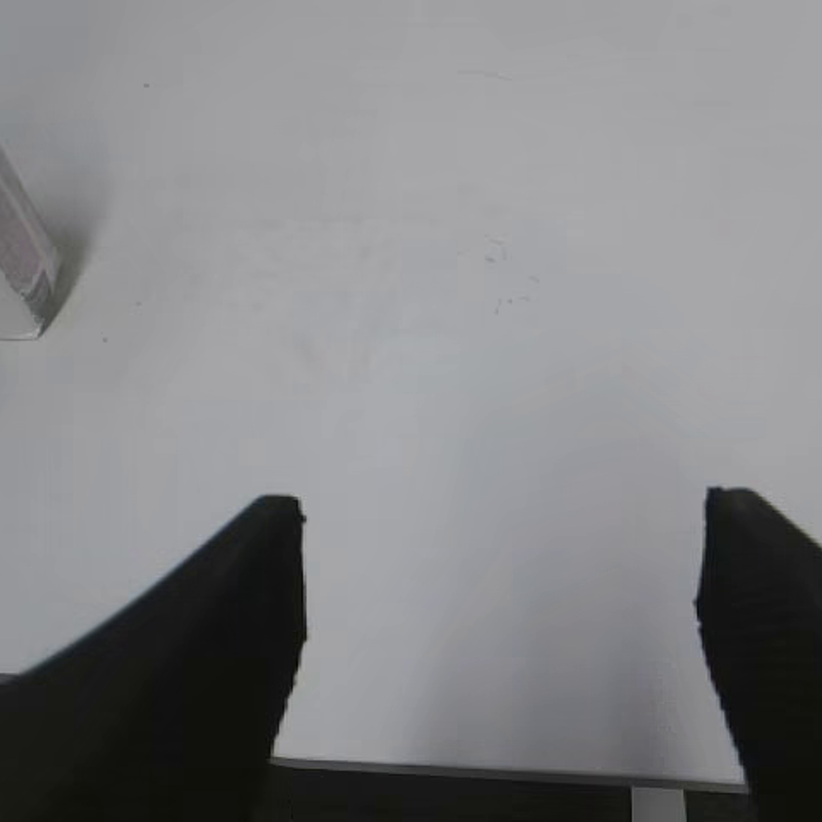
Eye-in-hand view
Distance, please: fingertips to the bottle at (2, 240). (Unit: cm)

~37.2 cm

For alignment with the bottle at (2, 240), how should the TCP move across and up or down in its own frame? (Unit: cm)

left by 22.9 cm and down by 3.1 cm

